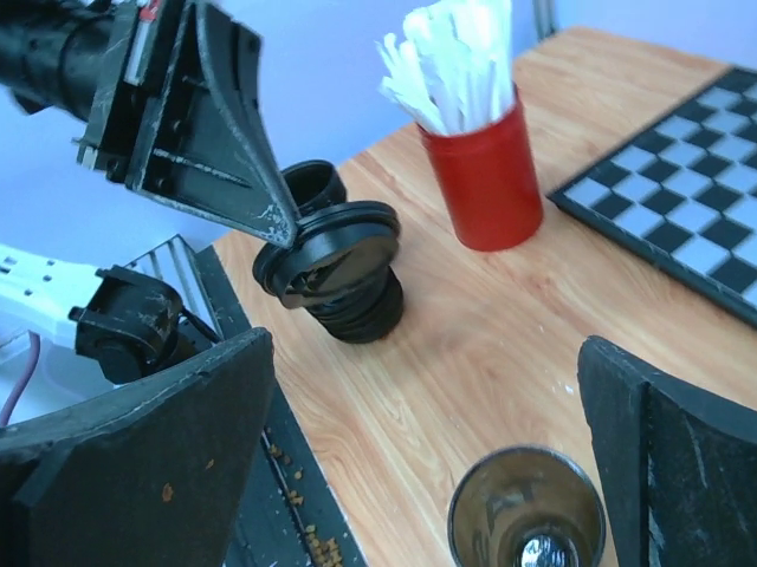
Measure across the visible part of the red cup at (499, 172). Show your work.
Physical span ≈ 9.7 cm
Endpoints: (442, 194), (532, 161)
Span in the image = √((532 − 442)² + (194 − 161)²) = 96 px
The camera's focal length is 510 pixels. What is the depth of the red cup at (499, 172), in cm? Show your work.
Distance = focal length × physical span ÷ span in the image = 510 × 9.7 ÷ 96 = 51.5 cm
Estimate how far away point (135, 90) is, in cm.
24.3
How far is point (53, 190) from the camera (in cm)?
65.8
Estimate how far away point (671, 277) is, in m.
0.477
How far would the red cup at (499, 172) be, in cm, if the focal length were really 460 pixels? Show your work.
Distance = focal length × physical span ÷ span in the image = 460 × 9.7 ÷ 96 = 46.5 cm
